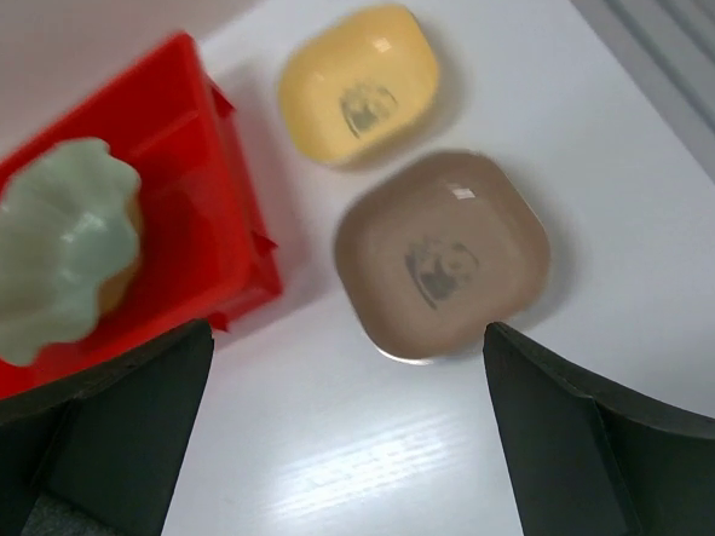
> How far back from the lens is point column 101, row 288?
16.3 in.
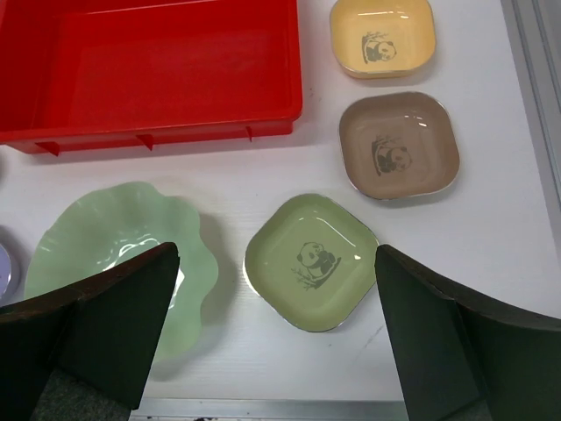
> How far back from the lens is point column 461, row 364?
3.0 in.
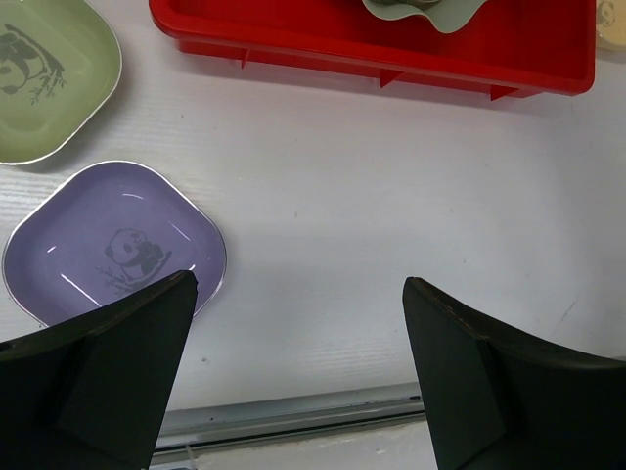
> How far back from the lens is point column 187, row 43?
13.0 in.
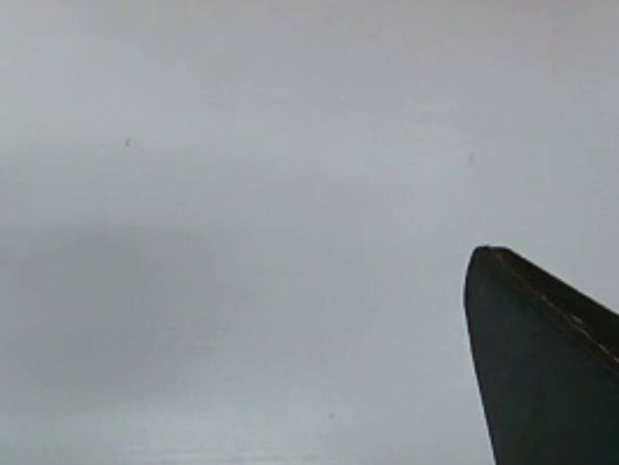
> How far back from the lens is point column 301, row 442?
17.9 in.
